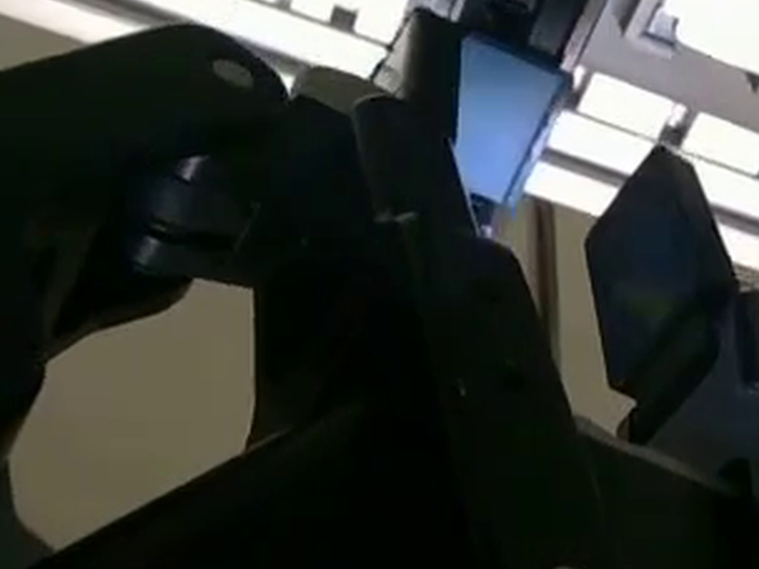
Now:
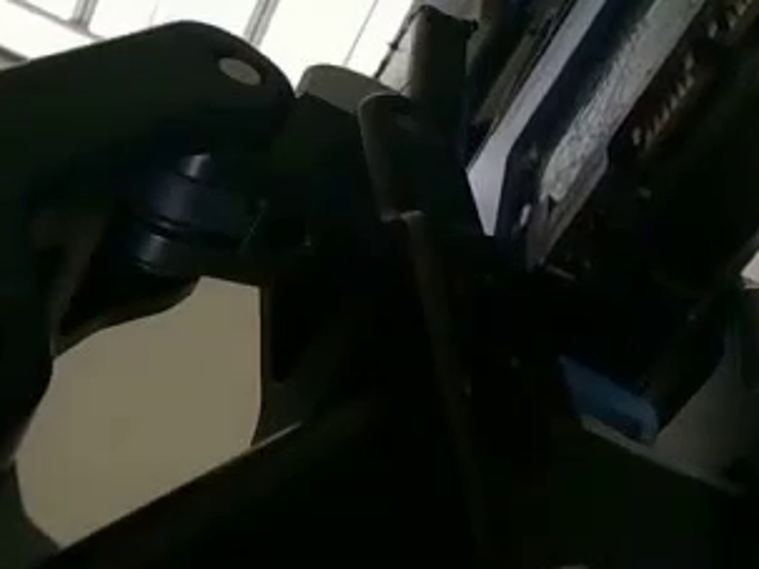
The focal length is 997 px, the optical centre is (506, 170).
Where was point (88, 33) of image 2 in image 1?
out of view
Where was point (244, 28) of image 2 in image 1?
out of view
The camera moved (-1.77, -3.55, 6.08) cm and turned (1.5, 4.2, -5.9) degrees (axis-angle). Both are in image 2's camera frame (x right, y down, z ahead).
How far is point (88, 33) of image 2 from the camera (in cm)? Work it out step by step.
Match in image 1: out of view, so can't triangulate
Depth by eye ~ 25.3 cm
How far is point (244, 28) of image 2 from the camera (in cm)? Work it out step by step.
Match in image 1: out of view, so can't triangulate
Depth by eye ~ 25.1 cm
